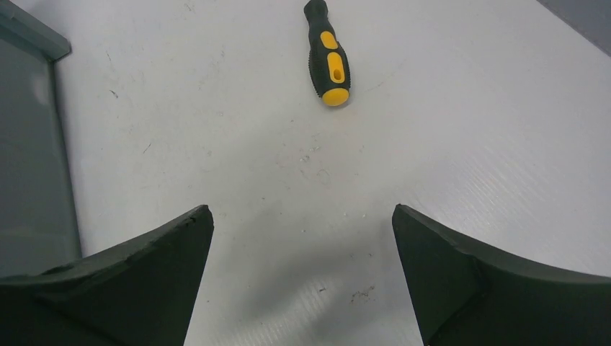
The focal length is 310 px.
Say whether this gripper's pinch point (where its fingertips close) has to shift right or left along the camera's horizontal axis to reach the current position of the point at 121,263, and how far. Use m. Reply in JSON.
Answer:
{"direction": "left", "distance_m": 0.047}

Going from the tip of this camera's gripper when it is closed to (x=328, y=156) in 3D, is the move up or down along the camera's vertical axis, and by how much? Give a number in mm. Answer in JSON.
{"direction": "up", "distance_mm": 30}

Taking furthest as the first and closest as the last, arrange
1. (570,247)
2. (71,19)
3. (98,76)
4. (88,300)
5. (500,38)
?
(71,19) > (98,76) > (500,38) > (570,247) > (88,300)

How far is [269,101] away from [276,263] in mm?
115

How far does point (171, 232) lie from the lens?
0.352ft

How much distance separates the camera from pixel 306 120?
0.716 feet

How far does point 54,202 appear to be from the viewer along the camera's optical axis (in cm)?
22.5

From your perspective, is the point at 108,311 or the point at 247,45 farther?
the point at 247,45

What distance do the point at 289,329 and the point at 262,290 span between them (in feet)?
0.09

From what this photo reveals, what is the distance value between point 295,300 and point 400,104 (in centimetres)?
14.2

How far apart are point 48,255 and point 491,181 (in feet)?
0.93

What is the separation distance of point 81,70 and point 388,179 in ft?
0.96

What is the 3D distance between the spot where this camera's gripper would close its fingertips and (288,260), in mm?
60

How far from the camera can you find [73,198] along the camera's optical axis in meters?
0.25

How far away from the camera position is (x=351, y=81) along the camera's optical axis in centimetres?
21.7

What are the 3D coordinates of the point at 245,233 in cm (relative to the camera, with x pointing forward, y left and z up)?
(20.8, 4.0, -3.9)

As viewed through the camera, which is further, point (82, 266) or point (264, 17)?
point (264, 17)

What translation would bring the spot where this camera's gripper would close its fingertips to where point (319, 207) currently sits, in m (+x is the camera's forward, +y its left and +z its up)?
(0.051, -0.010, -0.002)

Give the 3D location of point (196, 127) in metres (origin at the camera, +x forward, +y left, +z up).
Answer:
(0.239, 0.084, 0.037)

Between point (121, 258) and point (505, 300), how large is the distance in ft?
0.32

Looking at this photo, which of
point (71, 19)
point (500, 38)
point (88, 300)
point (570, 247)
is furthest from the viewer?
point (71, 19)

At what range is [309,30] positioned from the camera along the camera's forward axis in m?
0.22

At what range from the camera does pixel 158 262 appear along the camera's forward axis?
96 mm

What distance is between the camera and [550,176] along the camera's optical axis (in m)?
0.17

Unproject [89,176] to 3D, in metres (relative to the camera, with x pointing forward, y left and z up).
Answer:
(0.251, 0.176, -0.001)

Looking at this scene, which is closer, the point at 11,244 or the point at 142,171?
the point at 11,244

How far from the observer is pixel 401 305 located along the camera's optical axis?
0.575ft
